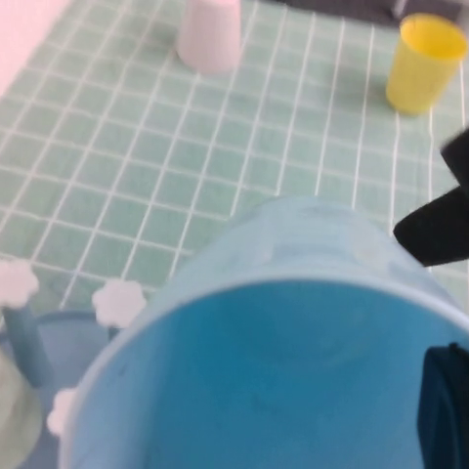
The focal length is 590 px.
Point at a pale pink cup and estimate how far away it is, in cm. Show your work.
Position in the image: (211, 34)
Endpoints: (177, 37), (239, 37)
Apparent size = 239 − 177 = 62 px
True size ≈ 7.4 cm
Depth = focal length × true size ÷ apparent size = 590 × 7.4 ÷ 62 = 70.4 cm
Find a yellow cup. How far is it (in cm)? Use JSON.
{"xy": [425, 61], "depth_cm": 65.7}
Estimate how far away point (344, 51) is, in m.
0.777
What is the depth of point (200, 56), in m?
0.698
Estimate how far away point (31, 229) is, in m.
0.536
